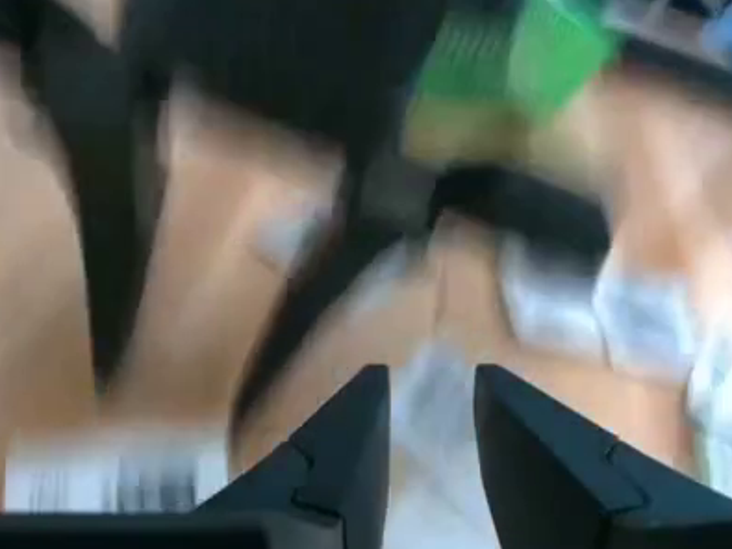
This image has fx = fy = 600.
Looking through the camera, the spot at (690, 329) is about twenty-five centimetres away.
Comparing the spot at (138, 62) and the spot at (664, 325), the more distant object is the spot at (664, 325).
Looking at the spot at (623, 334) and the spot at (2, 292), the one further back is the spot at (623, 334).
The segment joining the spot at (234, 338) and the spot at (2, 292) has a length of seven centimetres.
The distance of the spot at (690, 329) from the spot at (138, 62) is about twenty-three centimetres.
